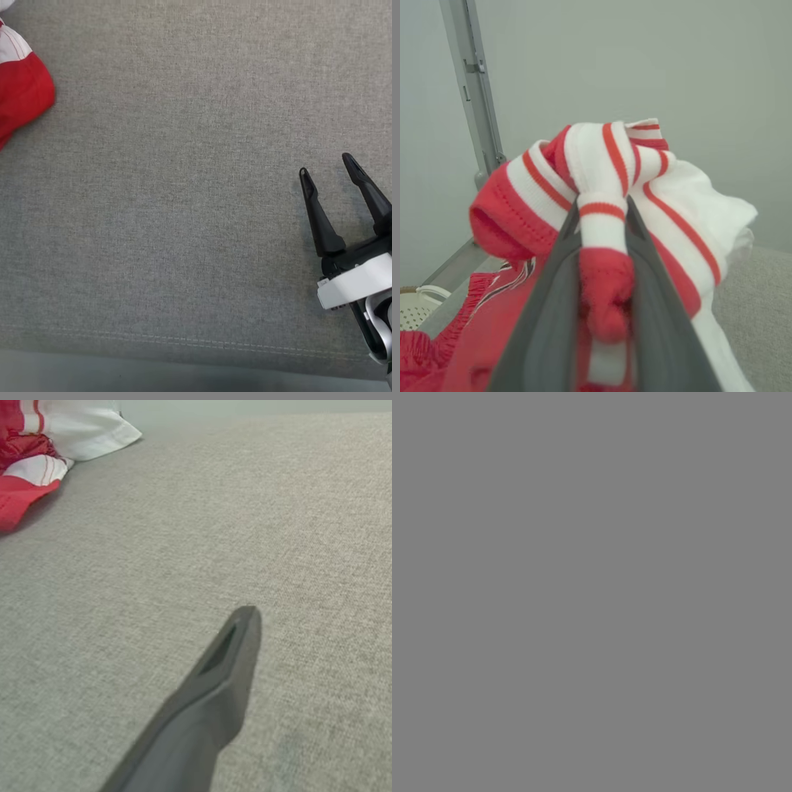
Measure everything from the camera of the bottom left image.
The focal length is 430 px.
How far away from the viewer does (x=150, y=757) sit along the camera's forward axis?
7.3cm

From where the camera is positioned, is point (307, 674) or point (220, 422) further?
point (220, 422)

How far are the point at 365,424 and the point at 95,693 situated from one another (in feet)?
0.860

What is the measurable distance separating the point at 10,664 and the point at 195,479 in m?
0.161

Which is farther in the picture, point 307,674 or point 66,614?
point 66,614

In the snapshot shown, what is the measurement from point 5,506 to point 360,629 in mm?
274

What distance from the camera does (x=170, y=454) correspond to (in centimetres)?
37.4

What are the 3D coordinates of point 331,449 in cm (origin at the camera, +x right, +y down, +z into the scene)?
(8.9, -10.0, 27.6)

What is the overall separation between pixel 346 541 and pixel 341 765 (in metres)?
0.106

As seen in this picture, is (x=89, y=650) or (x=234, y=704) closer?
(x=234, y=704)

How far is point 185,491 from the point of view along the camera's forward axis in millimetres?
294

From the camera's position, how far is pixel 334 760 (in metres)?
0.117

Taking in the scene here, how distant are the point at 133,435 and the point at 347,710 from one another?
39.5cm

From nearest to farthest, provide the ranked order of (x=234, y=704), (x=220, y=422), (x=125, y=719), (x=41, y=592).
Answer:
(x=234, y=704)
(x=125, y=719)
(x=41, y=592)
(x=220, y=422)

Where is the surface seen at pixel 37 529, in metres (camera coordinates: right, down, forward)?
(-0.103, -0.045, 0.330)

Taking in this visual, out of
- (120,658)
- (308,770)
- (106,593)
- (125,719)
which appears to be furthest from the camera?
(106,593)

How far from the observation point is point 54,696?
0.191 metres

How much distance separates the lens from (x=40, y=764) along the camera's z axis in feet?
0.555

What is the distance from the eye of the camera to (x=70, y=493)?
1.209ft

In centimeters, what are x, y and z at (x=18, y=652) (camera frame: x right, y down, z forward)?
(-7.7, 2.6, 22.4)

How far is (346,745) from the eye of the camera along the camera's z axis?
11.8 centimetres

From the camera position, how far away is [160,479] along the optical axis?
329 millimetres

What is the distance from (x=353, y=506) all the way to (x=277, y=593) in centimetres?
6.9
